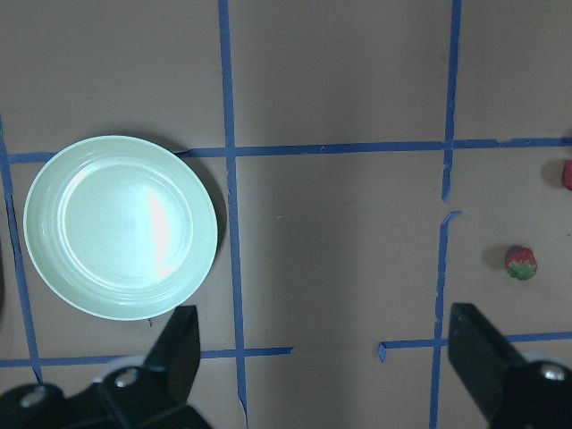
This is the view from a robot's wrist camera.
| front-most of the point at (x=85, y=23), the point at (x=297, y=395) | the point at (x=85, y=23) |
| deeper of the point at (x=251, y=365) and the point at (x=158, y=102) | the point at (x=251, y=365) |
| the point at (x=371, y=52)–the point at (x=251, y=365) distance | 38 centimeters |
| range to the point at (x=371, y=52) | 43 centimeters |
| depth reading for the point at (x=217, y=281) | 48 centimeters |
| the point at (x=401, y=126) camera depth | 45 centimeters |
